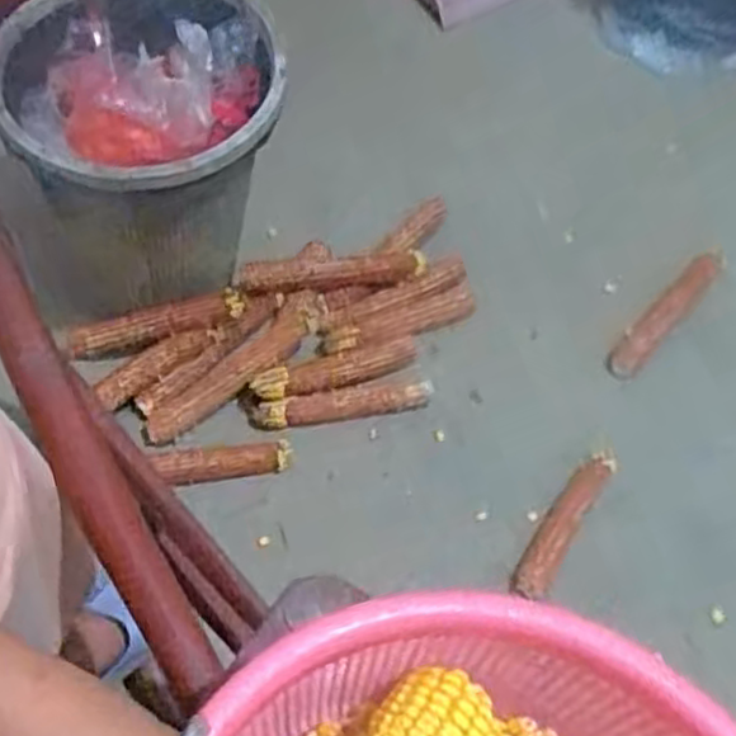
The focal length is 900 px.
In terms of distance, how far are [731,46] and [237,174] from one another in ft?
2.658

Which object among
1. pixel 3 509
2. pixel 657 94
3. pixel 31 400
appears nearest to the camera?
pixel 3 509

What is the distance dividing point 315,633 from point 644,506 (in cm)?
65.2

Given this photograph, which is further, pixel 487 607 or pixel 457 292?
pixel 457 292

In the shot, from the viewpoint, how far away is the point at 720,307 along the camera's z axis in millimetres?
1113

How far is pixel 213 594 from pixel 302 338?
38.2cm

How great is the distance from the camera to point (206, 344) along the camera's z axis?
0.942 m

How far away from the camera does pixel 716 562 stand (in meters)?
0.963

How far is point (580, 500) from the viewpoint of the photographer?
3.185ft

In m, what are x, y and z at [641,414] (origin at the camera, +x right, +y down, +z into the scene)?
(0.275, 0.047, 1.029)

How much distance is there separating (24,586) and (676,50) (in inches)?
47.57

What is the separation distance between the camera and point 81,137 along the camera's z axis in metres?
0.811

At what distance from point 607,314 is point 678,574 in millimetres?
297

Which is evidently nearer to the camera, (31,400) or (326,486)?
(31,400)

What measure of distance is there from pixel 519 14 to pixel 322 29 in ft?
0.906

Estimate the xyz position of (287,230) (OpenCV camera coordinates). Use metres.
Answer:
(-0.119, -0.193, 1.259)

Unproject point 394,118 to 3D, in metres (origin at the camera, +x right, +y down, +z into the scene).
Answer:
(0.027, -0.353, 1.300)

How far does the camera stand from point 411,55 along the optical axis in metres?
1.315

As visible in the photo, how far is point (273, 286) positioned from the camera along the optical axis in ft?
3.309

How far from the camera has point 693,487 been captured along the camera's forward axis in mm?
999

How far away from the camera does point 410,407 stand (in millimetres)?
993

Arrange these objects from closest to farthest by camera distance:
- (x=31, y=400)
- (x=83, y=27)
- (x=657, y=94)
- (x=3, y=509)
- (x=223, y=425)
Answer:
(x=3, y=509) < (x=31, y=400) < (x=83, y=27) < (x=223, y=425) < (x=657, y=94)

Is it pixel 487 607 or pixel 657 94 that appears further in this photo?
pixel 657 94
